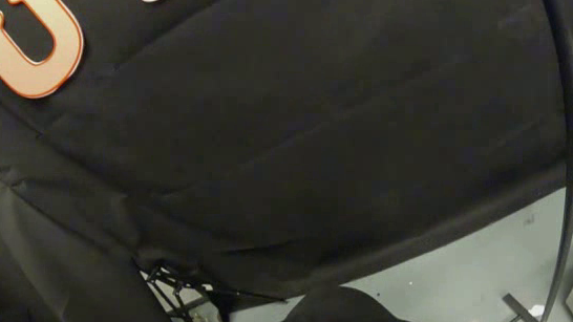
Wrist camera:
What distance is the pale floor seen at (462,287) from the camera at? Round it. Answer in a sentence.

The scene depth at the pale floor seen at (462,287) is 91 centimeters.

What is the true 3D distance from the pale floor seen at (462,287) to the thin dark curved pole seen at (572,79)? Round it. Answer in a sentence.

The straight-line distance between the pale floor seen at (462,287) and the thin dark curved pole seen at (572,79) is 95 centimeters.

Along the viewing direction, how far away is pixel (568,314)? Round it. Tell me briefly.

Looking through the camera, pixel (568,314) is about 62 centimeters away.

